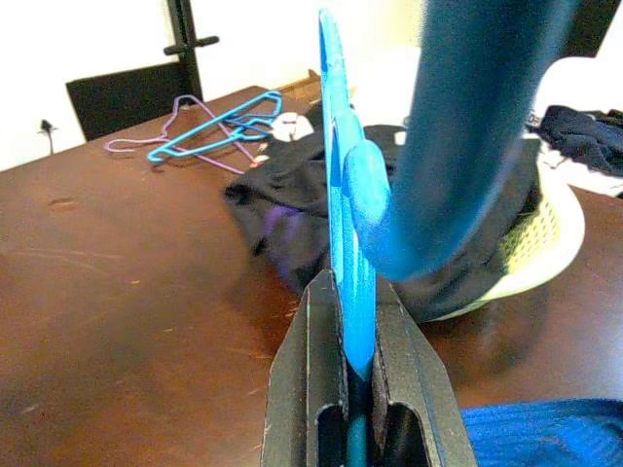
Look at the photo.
deeper of the spot at (64, 301) and the spot at (215, 406):
The spot at (64, 301)
lens-to-spot at (519, 449) distance:
226 millimeters
the spot at (185, 229) depth value:
427 millimeters
